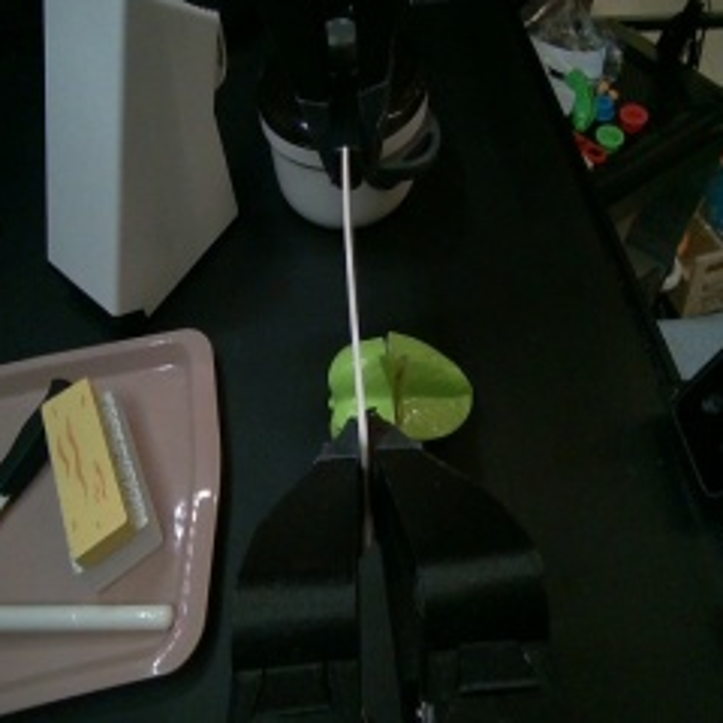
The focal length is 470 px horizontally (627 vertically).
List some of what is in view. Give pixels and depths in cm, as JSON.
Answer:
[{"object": "pink board", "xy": [118, 552], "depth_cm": 22.2}]

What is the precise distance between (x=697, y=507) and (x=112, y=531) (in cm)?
27.8

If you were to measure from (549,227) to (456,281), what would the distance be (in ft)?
0.25

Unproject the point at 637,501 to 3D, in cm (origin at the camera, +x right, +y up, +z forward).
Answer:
(13.8, -5.3, 23.6)

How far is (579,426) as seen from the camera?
256 mm

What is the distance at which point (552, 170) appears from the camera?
35.0 centimetres

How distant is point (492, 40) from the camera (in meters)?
0.43

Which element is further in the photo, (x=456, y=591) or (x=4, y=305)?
(x=4, y=305)

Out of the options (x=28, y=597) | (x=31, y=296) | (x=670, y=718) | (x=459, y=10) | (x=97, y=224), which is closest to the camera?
(x=670, y=718)

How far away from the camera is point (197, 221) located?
32.0 centimetres

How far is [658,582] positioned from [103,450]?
0.27 meters

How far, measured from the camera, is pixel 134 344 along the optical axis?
0.29 meters

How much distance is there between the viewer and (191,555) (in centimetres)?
23.0

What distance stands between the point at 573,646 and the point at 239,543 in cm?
16.2

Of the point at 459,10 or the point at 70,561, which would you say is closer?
the point at 70,561

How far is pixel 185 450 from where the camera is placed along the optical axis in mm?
264

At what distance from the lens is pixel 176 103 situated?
280mm

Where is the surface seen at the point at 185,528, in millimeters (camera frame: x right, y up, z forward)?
(-92, -65, 243)
